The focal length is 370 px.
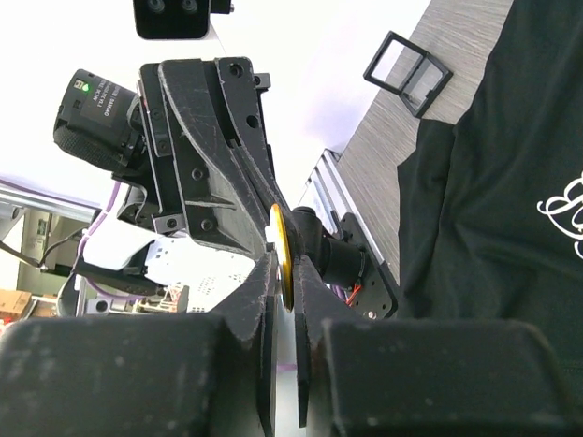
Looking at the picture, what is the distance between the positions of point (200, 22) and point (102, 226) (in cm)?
31.5

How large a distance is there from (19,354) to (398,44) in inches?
25.06

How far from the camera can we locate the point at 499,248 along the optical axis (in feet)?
1.033

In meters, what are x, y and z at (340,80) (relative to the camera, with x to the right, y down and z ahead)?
(0.085, -0.243, 0.641)

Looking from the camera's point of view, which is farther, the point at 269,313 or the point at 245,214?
the point at 245,214

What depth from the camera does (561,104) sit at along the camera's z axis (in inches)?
12.14

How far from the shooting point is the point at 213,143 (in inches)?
7.15

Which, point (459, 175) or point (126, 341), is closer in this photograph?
point (126, 341)

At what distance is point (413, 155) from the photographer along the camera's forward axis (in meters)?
0.465

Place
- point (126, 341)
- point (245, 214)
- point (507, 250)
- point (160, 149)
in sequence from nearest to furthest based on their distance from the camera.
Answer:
point (126, 341)
point (245, 214)
point (160, 149)
point (507, 250)

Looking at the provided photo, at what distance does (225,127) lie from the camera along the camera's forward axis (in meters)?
0.193

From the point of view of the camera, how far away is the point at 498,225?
32.9 cm

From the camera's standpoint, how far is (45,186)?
694mm

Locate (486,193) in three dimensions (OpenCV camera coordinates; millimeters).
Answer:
(189, -24, 351)

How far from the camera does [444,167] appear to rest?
0.401m

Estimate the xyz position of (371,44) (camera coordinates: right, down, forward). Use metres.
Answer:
(0.132, -0.289, 0.604)

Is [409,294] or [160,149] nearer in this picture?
[160,149]

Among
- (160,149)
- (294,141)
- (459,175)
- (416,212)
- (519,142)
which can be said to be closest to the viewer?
(160,149)

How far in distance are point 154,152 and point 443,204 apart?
30.0cm

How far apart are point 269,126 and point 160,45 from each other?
0.749 ft

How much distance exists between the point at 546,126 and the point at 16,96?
28.12 inches

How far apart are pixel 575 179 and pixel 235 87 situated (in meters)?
0.269

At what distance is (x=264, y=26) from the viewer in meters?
0.574
